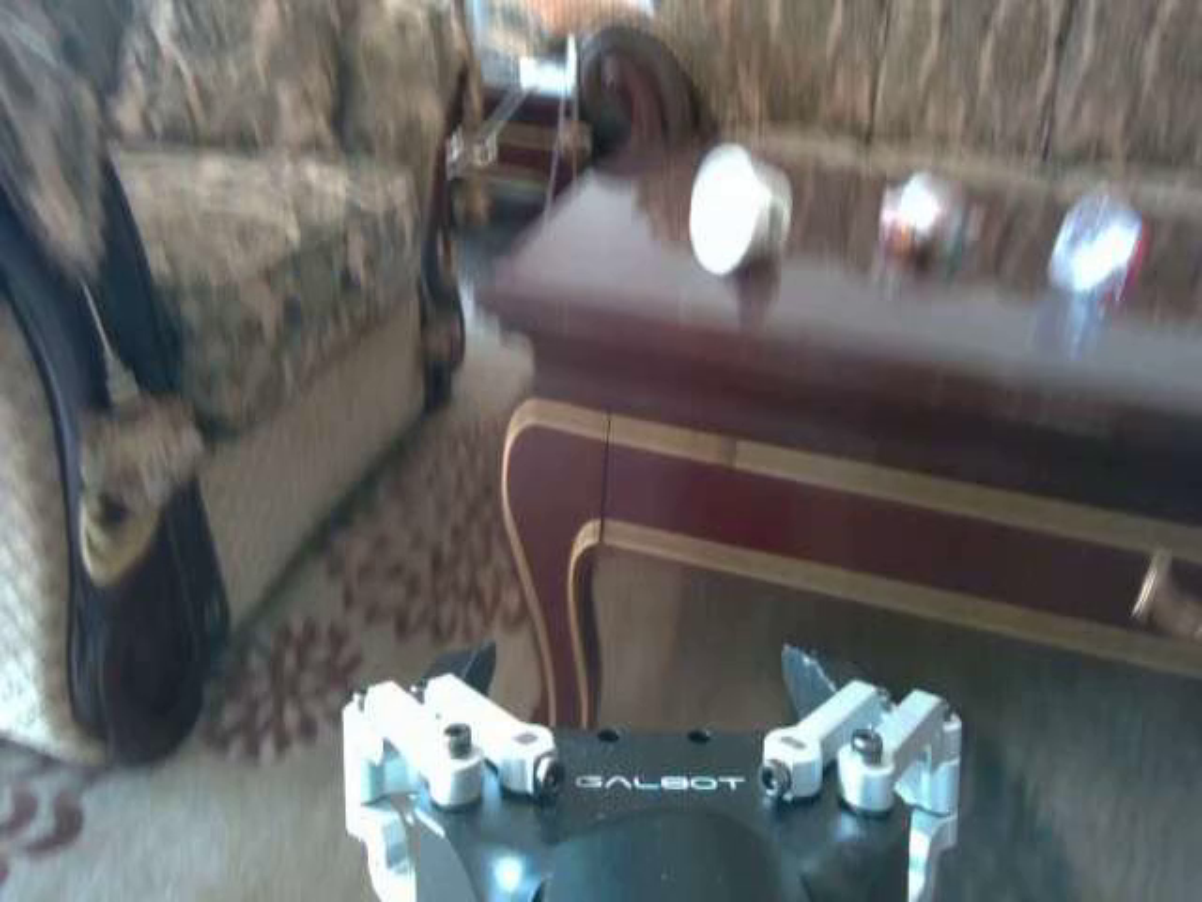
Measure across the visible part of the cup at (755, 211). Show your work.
Physical span ≈ 11.1 cm
Edges: (689, 205), (792, 215)
Apparent span = √((792 - 689)² + (215 - 205)²) = 103 px
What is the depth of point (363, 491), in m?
1.206
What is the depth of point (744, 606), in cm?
105.7
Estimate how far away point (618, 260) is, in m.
0.600
